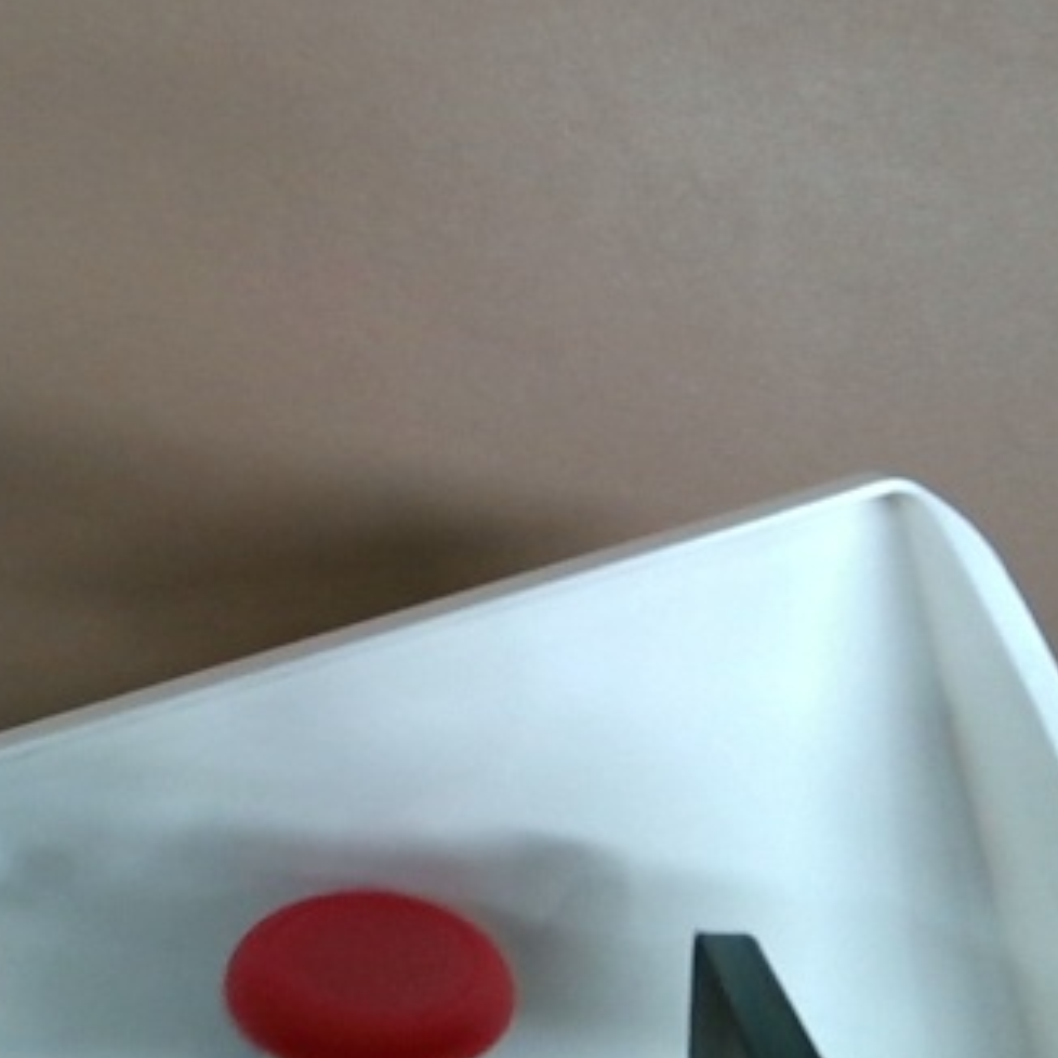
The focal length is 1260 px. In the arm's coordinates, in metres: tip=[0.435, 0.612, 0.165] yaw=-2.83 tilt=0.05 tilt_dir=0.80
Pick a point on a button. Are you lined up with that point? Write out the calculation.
Button: pixel (365, 1004)
Going straight down, the gripper lands at: (359, 908)
Offset right in the picture ≈ 0.002 m
Offset up in the picture ≈ -0.008 m
Picture right, in the arm's axes = (cos(yaw), sin(yaw)) = (cos(-2.83), sin(-2.83)) = (-0.952, -0.307)
Picture up, in the arm's axes = (-sin(yaw), cos(yaw)) = (0.307, -0.952)
Move = offset right × picture right + offset up × picture up = 0.002 × (-0.952, -0.307) + (-0.008) × (0.307, -0.952) = (-0.004, 0.007) m
Target = tip + move = (0.435, 0.612) + (-0.004, 0.007) = (0.431, 0.619) m
Length of the move = √((-0.004)² + 0.007²) = 0.008 m
Lined up (within 0.02 m)? 0.008 < 0.02, so yes
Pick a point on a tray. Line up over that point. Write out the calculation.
Tray: pixel (942, 767)
Going straight down, the gripper lands at: (359, 908)
Offset right in the picture ≈ 0.086 m
Offset up in the picture ≈ 0.017 m
Picture right, in the arm's axes = (cos(yaw), sin(yaw)) = (cos(-2.83), sin(-2.83)) = (-0.952, -0.307)
Picture up, in the arm's axes = (-sin(yaw), cos(yaw)) = (0.307, -0.952)
Move = offset right × picture right + offset up × picture up = 0.086 × (-0.952, -0.307) + 0.017 × (0.307, -0.952) = (-0.077, -0.043) m
Target = tip + move = (0.435, 0.612) + (-0.077, -0.043) = (0.358, 0.569) m
Length of the move = √((-0.077)² + (-0.043)²) = 0.088 m
Lined up already (within 0.02 m)? 0.088 ≥ 0.02, so no
